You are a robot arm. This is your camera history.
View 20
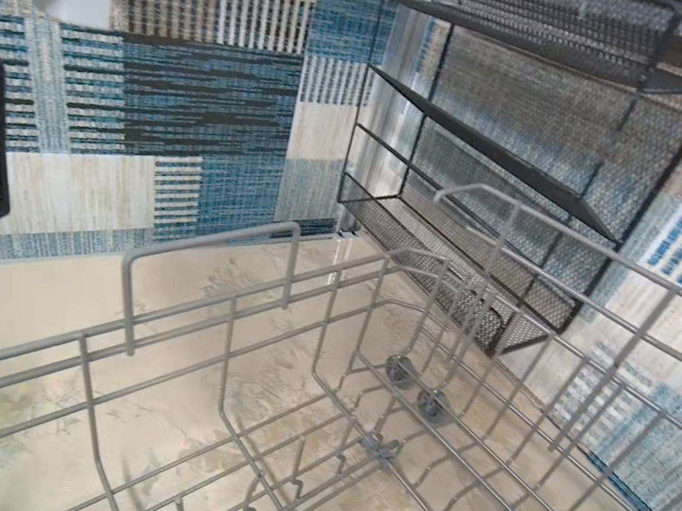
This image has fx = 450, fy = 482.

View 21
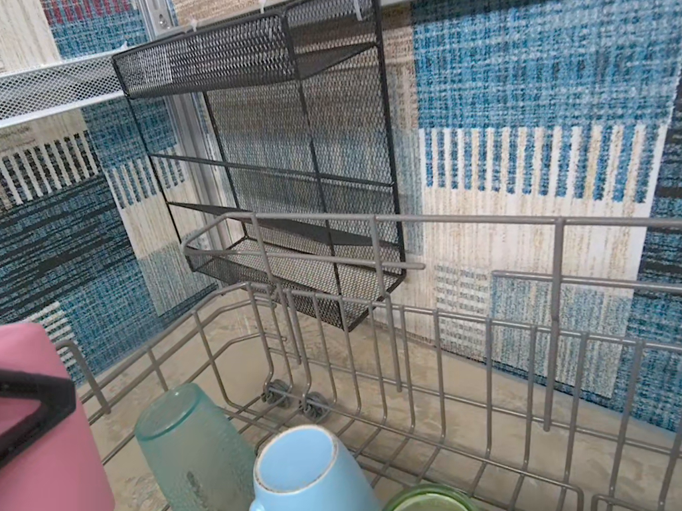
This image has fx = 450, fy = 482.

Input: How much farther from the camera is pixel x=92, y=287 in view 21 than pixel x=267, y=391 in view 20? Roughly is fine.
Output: 22 cm
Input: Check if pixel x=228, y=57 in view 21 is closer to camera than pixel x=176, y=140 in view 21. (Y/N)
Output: Y
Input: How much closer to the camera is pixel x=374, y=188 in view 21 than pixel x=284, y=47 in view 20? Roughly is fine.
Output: 9 cm
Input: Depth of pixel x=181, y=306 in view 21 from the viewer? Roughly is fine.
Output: ~82 cm
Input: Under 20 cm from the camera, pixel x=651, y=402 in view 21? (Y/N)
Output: N
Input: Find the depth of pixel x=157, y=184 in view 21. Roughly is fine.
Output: ~75 cm
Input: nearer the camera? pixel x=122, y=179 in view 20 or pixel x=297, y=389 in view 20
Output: pixel x=297, y=389 in view 20
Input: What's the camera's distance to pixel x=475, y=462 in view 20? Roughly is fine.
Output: ~47 cm
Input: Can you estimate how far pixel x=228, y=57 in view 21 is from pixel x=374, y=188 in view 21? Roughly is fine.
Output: ~22 cm
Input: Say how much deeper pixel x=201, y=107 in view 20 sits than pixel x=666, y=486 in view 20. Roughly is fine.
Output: ~14 cm
